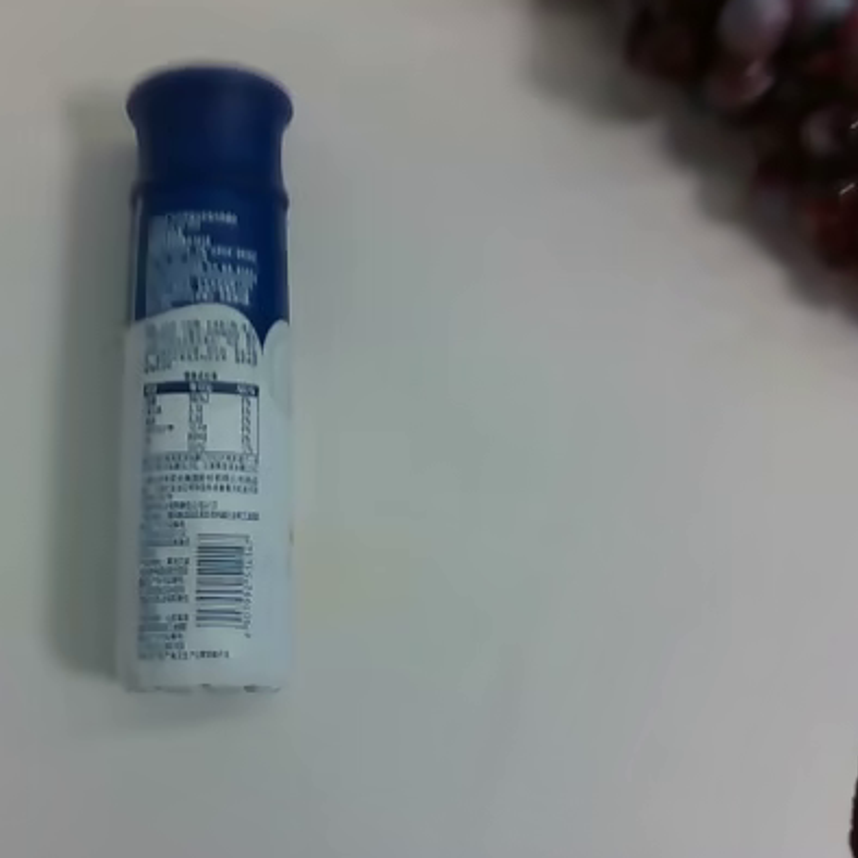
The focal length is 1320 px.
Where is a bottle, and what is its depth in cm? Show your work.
Position in the image: (205, 449)
Opposite edges: (204, 68), (204, 689)
Size in the image = 689 - 68 = 621 px
Physical size ≈ 16.8 cm
Distance = focal length · physical size / size in the image = 1320 · 16.8 / 621 = 35.7 cm
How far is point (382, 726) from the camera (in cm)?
39.0
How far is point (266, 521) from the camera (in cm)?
35.7
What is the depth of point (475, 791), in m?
0.388
